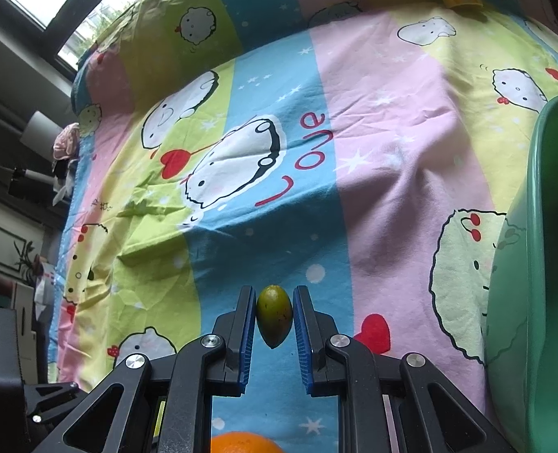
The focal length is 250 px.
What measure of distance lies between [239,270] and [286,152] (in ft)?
0.33

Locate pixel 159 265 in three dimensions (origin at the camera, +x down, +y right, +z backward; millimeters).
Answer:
(33, -103, -198)

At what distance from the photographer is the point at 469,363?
7.4 cm

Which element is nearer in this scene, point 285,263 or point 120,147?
point 285,263

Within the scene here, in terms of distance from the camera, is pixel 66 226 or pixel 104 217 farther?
pixel 66 226

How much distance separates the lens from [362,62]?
205 mm

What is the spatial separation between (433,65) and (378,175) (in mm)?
140

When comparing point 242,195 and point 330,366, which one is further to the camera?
point 242,195

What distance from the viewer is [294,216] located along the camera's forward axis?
0.504 ft

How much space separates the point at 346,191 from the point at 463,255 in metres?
0.07

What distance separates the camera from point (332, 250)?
5.95 inches

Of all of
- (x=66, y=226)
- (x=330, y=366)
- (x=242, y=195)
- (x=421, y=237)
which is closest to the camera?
(x=330, y=366)

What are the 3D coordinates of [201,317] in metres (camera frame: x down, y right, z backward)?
(0.071, -0.061, -0.182)

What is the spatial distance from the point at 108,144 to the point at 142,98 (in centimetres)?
11.6

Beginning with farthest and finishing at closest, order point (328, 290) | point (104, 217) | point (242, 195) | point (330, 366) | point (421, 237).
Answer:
point (104, 217) → point (242, 195) → point (328, 290) → point (421, 237) → point (330, 366)

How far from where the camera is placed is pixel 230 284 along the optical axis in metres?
0.18

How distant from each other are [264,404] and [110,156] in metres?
0.47

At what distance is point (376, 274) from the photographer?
0.13 metres

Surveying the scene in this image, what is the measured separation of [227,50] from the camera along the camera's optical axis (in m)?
0.35

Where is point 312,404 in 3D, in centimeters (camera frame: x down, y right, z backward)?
(10.8, 2.1, -12.4)

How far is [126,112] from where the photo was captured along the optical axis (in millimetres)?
407

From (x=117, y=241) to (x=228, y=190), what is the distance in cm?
16.8

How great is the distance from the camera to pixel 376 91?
185mm
